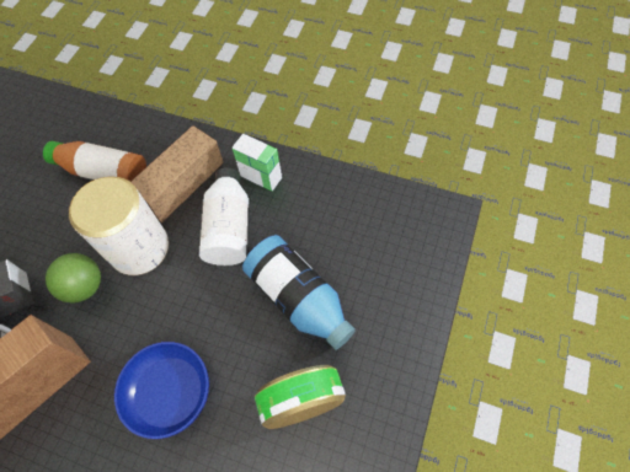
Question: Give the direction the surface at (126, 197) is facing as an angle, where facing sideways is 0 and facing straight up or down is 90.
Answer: 90°.

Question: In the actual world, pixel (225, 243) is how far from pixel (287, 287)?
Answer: 0.089 metres.

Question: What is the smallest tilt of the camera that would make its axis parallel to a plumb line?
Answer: 27°.

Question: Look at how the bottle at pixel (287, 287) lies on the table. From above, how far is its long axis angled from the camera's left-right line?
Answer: 47°.

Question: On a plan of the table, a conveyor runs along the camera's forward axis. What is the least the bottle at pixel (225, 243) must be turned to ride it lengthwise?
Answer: 2°.

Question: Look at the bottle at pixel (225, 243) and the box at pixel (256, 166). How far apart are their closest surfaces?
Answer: 0.011 metres.

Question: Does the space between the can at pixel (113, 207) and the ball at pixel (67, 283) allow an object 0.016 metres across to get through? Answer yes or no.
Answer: No.

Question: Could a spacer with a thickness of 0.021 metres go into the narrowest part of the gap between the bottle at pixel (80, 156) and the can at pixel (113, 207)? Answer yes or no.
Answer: Yes.

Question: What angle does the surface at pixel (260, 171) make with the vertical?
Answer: 0°.

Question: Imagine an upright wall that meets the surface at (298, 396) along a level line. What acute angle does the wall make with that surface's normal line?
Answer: 1°.

